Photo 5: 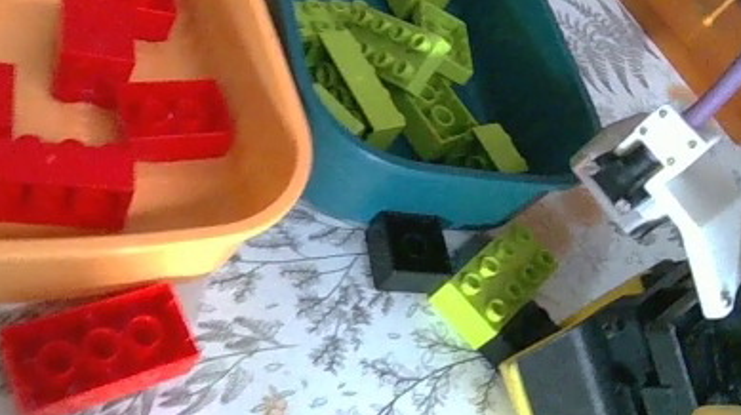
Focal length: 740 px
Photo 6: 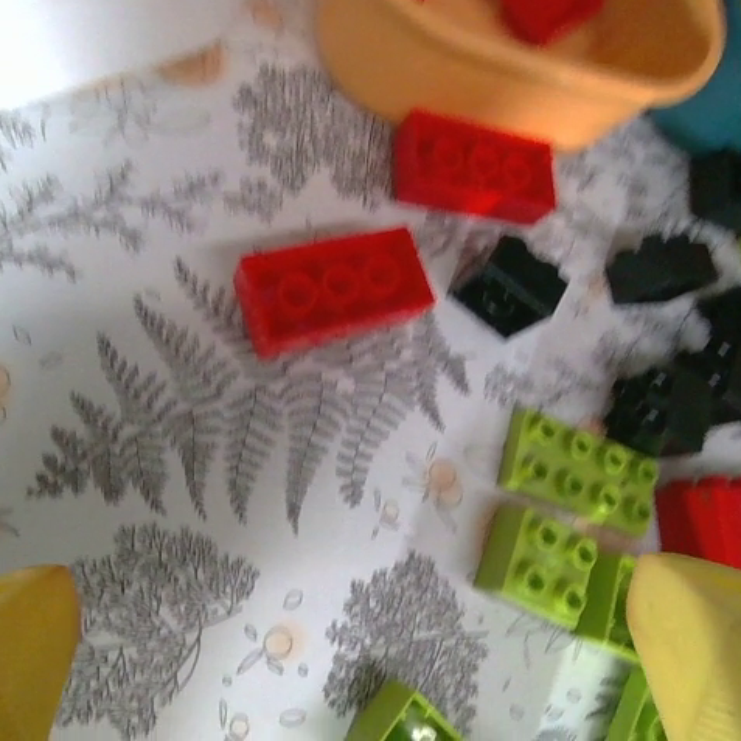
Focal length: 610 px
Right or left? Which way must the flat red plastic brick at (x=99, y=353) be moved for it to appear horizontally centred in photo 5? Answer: Right
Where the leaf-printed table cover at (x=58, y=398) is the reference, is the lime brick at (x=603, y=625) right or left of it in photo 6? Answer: Right
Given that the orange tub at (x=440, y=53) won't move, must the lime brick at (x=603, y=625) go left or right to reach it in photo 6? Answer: Left
